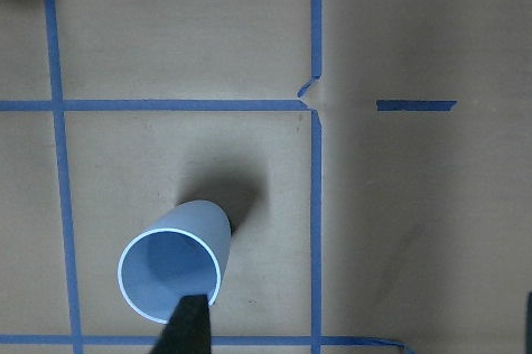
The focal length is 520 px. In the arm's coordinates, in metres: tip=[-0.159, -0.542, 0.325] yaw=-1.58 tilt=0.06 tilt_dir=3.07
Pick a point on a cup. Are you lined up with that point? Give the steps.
Cup: pixel (177, 258)
Spot straight below the gripper: (345, 117)
Offset right in the picture ≈ -0.156 m
Offset up in the picture ≈ -0.124 m
Picture right, in the arm's axes = (cos(yaw), sin(yaw)) = (cos(-1.58), sin(-1.58)) = (-0.009, -1.000)
Picture up, in the arm's axes = (-sin(yaw), cos(yaw)) = (1.000, -0.009)
Move = offset right · picture right + offset up · picture up = -0.156 · (-0.009, -1.000) + (-0.124) · (1.000, -0.009) = (-0.123, 0.157) m
Target = tip + move = (-0.159, -0.542) + (-0.123, 0.157) = (-0.282, -0.385) m
Distance to move = √((-0.123)² + 0.157²) = 0.199 m
Lined up (within 0.02 m)? 0.199 ≥ 0.02, so no
